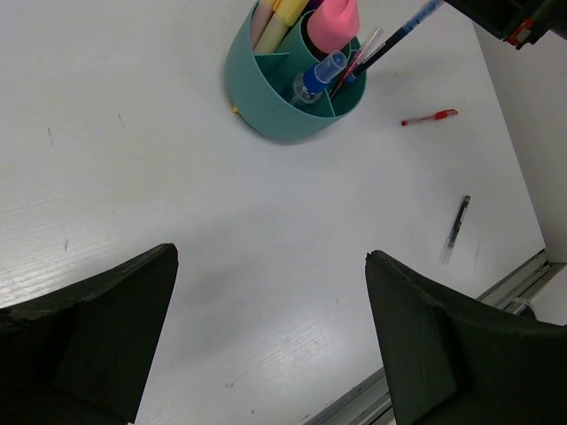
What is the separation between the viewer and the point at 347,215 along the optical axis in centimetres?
47.6

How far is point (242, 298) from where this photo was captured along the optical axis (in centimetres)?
38.4

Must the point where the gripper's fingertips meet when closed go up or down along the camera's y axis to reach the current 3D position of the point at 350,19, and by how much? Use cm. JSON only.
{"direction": "up", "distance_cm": 19.3}

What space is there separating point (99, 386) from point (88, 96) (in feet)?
1.087

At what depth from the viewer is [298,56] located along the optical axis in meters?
0.341

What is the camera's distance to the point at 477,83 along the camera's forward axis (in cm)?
69.3

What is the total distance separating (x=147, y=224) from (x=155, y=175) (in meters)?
0.052

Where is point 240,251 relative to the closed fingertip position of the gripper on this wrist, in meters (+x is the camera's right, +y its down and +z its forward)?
(-0.042, 0.023, 0.243)

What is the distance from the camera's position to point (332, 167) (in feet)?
1.561

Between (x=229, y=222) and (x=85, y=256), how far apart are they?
145 millimetres

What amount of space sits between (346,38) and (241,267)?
0.841 ft

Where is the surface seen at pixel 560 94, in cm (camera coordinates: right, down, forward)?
(54.1, -23.8, 67.3)

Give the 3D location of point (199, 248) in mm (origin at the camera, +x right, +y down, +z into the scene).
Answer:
(-89, 35, 371)

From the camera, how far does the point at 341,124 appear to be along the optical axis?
19.56 inches

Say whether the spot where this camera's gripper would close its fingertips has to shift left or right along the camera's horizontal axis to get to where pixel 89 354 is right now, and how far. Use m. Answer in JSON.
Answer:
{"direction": "left", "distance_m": 0.042}

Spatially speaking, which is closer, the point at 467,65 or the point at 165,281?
the point at 165,281

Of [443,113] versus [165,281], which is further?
[443,113]

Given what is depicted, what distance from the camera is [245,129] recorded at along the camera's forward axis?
16.56 inches

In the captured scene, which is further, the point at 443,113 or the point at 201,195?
the point at 443,113

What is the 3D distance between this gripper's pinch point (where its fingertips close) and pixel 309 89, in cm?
22.4

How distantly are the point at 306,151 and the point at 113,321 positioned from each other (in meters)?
0.387

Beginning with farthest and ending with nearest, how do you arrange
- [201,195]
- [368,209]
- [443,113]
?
1. [443,113]
2. [368,209]
3. [201,195]

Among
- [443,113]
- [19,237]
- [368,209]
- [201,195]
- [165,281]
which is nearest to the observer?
[165,281]

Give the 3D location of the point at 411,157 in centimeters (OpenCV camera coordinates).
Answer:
(20.6, -9.4, 55.9)

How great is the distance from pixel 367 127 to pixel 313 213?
17.3 cm

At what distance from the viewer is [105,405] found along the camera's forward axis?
0.094m

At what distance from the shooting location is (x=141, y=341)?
11.6 centimetres
